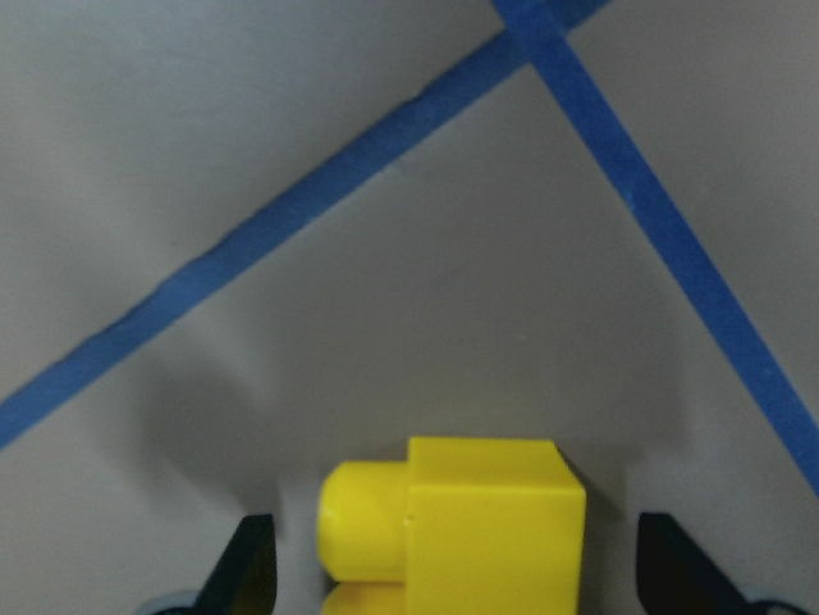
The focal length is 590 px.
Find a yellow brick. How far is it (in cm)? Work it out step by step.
Position in the image: (466, 524)
Edges: (318, 525), (585, 525)
Apparent size = 585 − 318 = 267 px
Actual size ≈ 6.1 cm
Distance from the camera = focal length × actual size ÷ apparent size = 590 × 6.1 ÷ 267 = 13.5 cm
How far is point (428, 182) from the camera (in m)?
0.15
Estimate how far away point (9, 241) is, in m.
0.15
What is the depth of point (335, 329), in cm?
15.5
